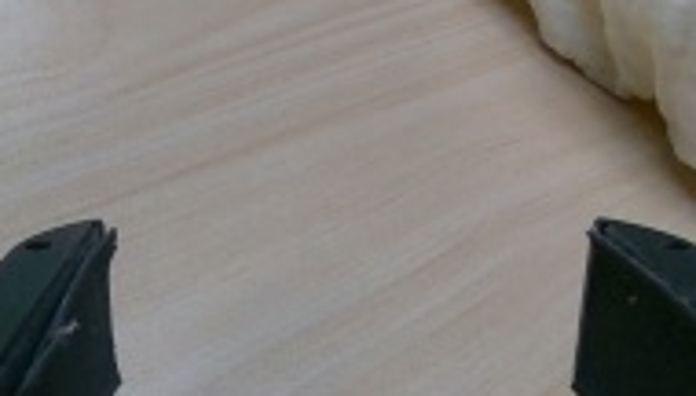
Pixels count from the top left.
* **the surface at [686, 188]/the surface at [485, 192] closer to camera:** The surface at [485, 192].
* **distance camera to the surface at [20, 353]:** 6.7 cm.
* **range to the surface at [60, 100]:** 18.3 cm.
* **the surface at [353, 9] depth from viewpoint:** 25.4 cm.
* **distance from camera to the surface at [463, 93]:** 24.5 cm.
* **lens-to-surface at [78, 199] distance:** 16.7 cm.
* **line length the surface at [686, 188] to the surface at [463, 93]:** 7.6 cm.
